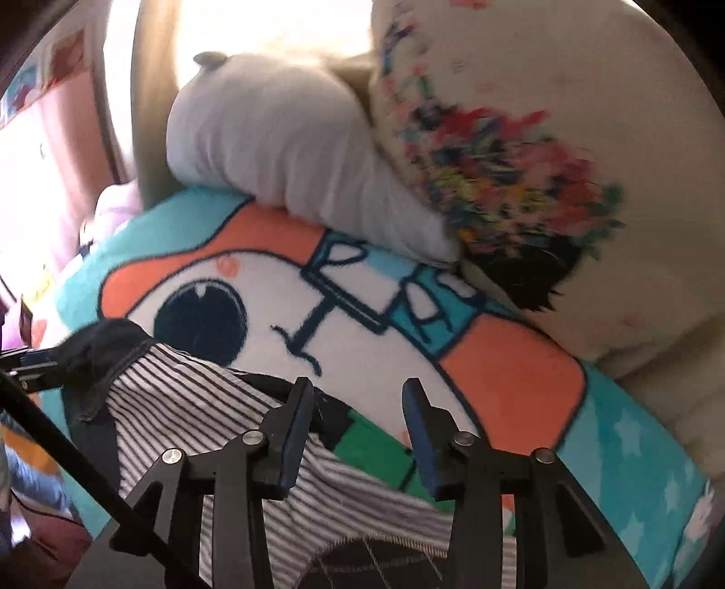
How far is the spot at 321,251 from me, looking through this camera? 271 millimetres
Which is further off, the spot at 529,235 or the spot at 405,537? the spot at 529,235
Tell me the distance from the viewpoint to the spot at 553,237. 134 millimetres
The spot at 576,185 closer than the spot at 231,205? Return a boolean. true
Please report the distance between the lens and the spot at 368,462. 150 millimetres
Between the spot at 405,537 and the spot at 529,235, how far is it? 191 millimetres
